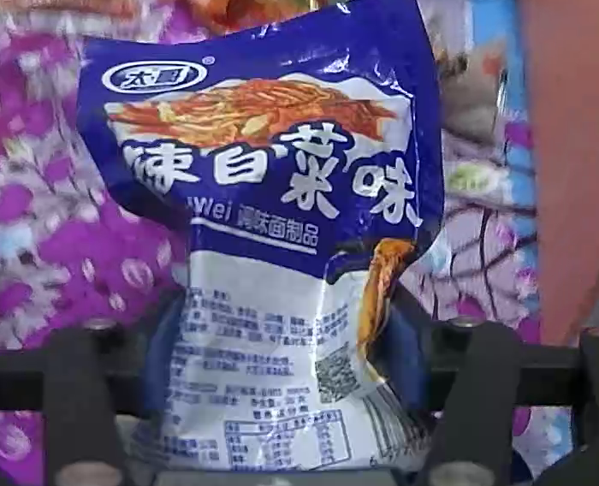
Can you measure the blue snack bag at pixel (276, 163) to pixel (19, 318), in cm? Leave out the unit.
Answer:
16.4
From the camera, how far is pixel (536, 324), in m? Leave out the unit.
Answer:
0.243
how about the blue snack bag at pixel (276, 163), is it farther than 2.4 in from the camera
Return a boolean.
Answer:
True
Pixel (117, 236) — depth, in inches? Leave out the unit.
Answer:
11.0
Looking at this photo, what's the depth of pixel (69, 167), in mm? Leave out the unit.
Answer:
307
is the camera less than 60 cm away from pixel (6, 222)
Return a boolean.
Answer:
True
